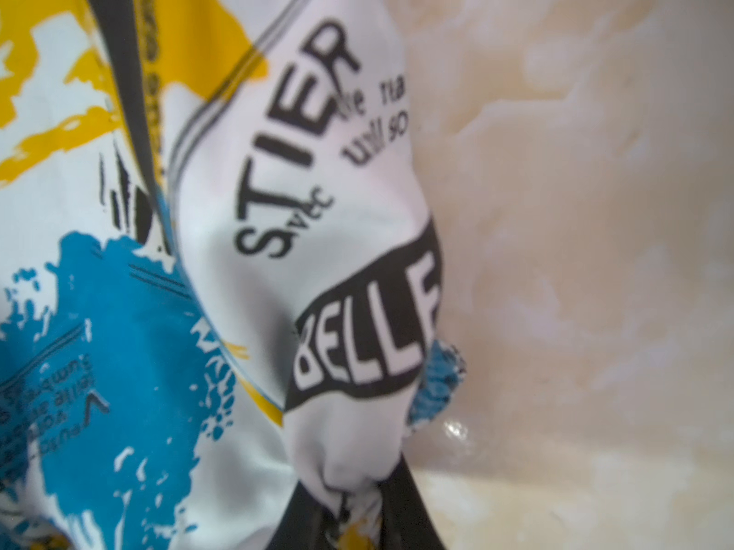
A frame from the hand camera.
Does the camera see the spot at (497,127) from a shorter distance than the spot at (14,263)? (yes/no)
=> yes
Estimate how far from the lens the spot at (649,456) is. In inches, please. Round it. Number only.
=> 4
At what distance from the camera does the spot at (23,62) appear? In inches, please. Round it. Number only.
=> 3
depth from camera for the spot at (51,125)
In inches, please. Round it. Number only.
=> 3
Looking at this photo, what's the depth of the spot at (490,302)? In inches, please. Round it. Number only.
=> 3
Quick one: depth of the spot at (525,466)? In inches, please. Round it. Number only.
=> 4
